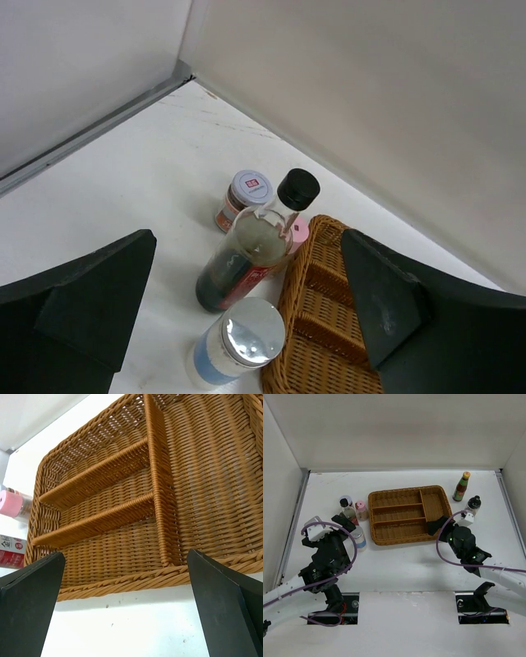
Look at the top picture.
Given the gripper's current pointing direction, how far ahead of the fingertips is the tray seen at x=328, y=329 (inches)? Roughly is fine. Spell it out.

Two inches.

how much distance between gripper fingers and the black-capped bottle seen at x=259, y=246
Give it in inches. Roughly is fine. Spell it out.

Six inches.

Where's the tray seen at x=328, y=329 relative to the claw, left or right?

Right.

